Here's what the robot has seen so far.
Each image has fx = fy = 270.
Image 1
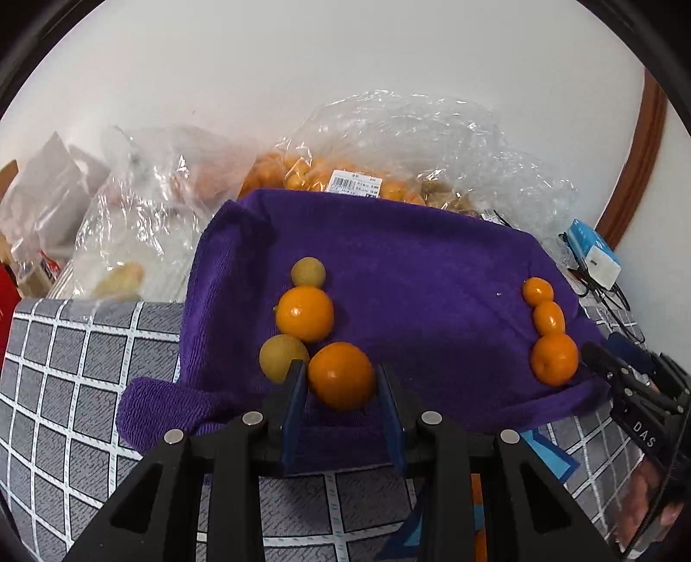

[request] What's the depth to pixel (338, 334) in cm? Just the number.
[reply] 16.7
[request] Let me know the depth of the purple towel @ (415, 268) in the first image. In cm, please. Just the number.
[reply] 22.6
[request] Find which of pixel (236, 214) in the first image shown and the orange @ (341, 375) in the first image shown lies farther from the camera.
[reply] pixel (236, 214) in the first image shown
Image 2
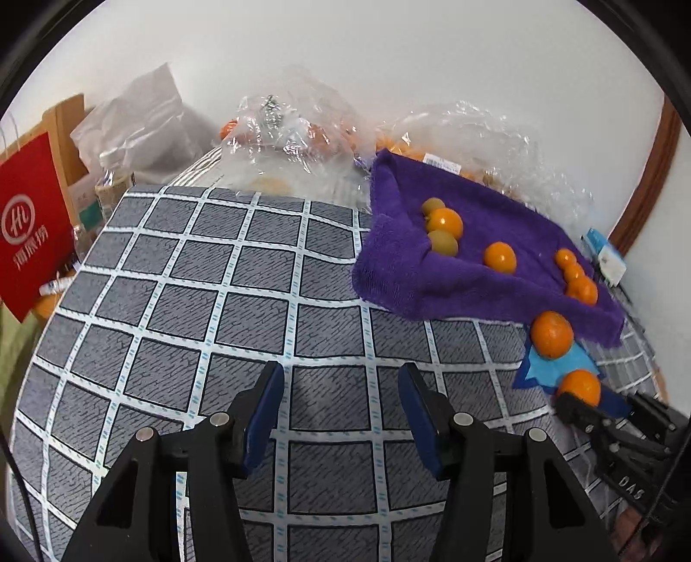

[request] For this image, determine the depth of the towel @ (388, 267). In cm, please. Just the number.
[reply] 13.6
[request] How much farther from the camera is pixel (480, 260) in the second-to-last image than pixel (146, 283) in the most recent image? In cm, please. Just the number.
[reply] 12.4
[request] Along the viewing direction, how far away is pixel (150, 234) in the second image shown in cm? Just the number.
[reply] 15.3
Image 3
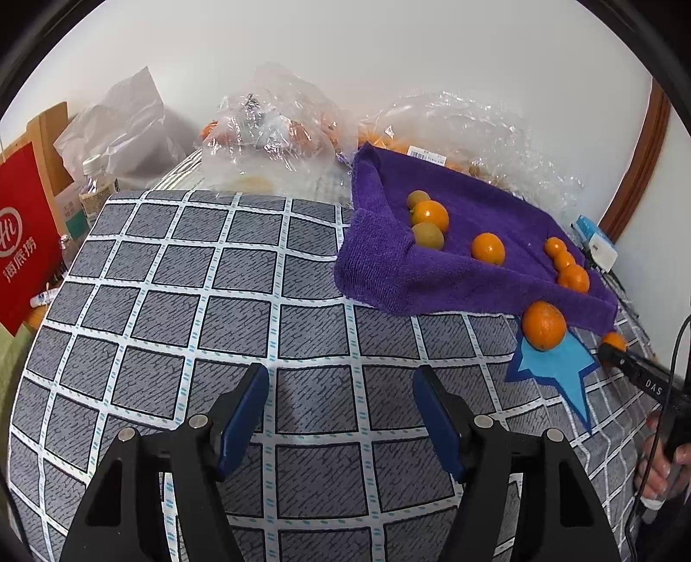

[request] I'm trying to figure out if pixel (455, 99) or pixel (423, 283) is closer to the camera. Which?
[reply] pixel (423, 283)
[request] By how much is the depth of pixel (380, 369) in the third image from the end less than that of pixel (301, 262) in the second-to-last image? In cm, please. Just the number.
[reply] 6.5
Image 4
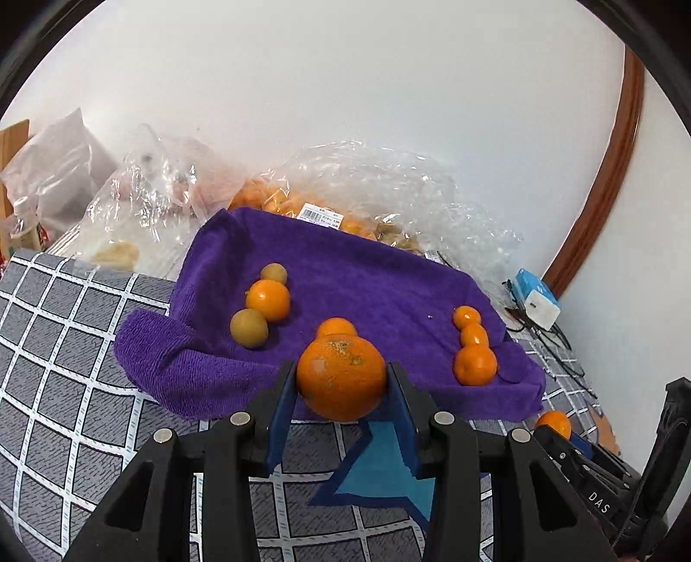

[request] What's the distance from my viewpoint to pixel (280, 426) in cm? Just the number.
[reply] 8.0
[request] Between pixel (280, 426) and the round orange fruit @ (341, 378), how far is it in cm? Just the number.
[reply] 3.2
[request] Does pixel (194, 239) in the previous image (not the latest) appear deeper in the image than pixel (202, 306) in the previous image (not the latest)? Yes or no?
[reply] yes
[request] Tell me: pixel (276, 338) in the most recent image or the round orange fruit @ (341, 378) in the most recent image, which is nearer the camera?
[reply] round orange fruit @ (341, 378) in the most recent image
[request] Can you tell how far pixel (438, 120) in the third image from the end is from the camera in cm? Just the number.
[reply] 32.6
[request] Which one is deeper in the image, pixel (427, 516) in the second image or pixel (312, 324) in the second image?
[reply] pixel (312, 324) in the second image
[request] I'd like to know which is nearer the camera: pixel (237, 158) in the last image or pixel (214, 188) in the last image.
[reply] pixel (214, 188) in the last image
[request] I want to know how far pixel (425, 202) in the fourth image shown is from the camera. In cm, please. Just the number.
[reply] 40.7
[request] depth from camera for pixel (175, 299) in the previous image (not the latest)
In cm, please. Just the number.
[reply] 13.1
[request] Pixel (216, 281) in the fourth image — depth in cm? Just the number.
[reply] 18.4
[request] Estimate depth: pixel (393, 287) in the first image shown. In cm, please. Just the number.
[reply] 20.4
